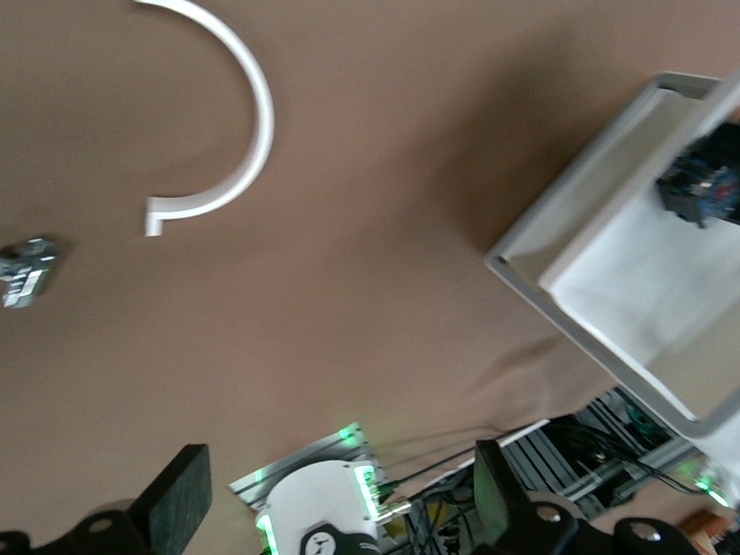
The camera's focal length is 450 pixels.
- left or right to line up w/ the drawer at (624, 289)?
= right
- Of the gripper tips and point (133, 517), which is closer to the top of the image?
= the gripper tips
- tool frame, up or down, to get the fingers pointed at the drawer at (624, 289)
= up
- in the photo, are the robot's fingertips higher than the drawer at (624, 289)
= no
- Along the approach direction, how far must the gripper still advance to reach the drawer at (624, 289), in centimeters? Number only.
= 26.1
